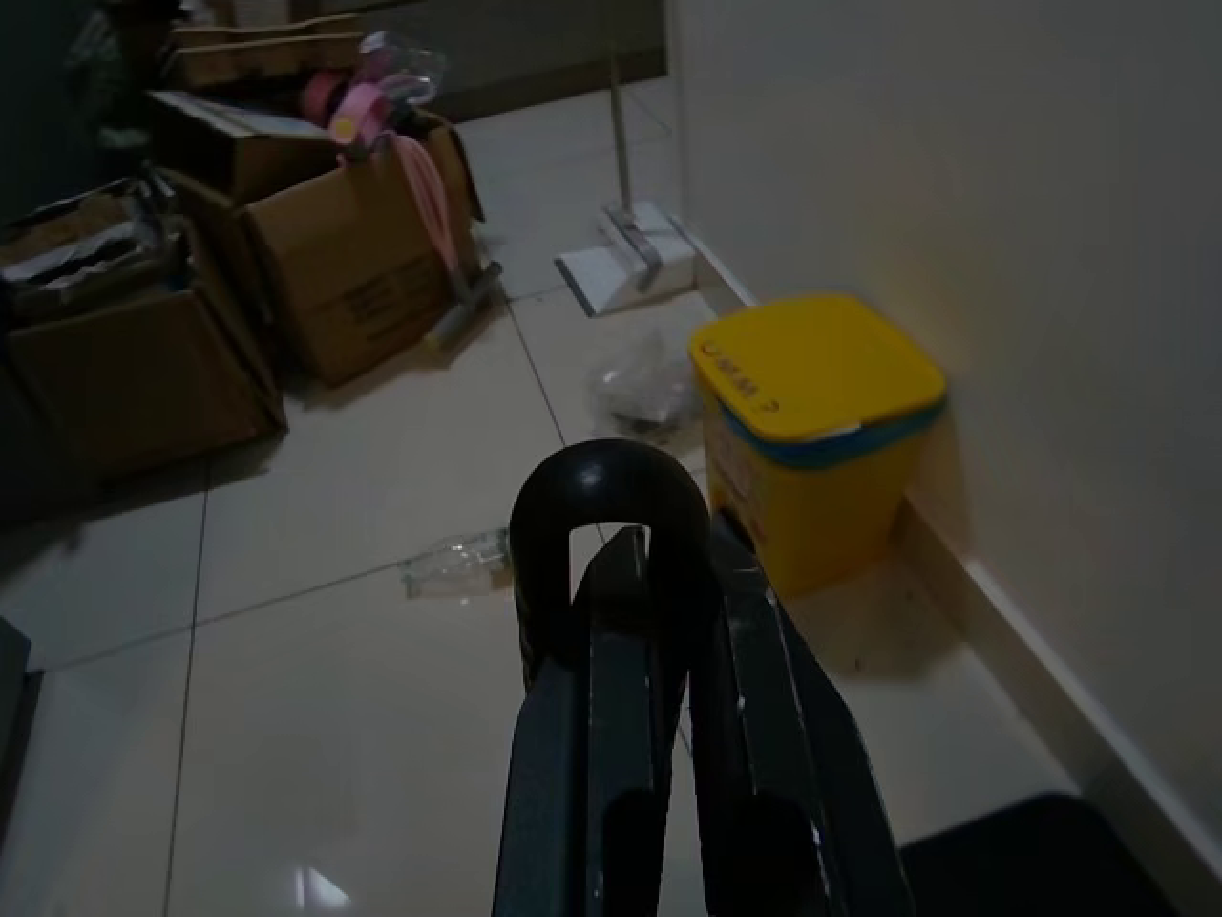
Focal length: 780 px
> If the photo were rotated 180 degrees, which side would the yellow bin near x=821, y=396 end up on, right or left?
left
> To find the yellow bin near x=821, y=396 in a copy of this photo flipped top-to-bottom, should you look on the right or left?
right
